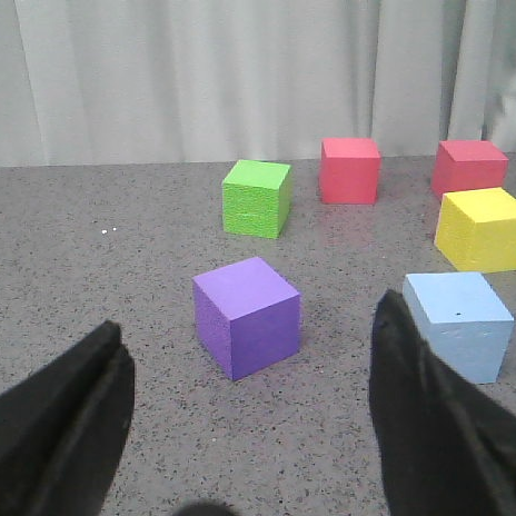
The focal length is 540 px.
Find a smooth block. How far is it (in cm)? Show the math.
Pixel: (485, 227)
Opposite edges: (486, 189), (486, 271)
Span in pixels = 271 - 189 = 82 px
True span ≈ 8.1 cm
Distance = focal length × true span / span in pixels = 540 × 8.1 / 82 = 53.3 cm
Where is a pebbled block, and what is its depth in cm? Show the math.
Pixel: (257, 188)
Opposite edges: (253, 235), (259, 162)
Span in pixels = √((259 - 253)² + (235 - 162)²) = 73 px
True span ≈ 8.1 cm
Distance = focal length × true span / span in pixels = 540 × 8.1 / 73 = 59.9 cm
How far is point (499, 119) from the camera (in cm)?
76.8
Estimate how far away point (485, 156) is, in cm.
61.3
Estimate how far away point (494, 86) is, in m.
0.750
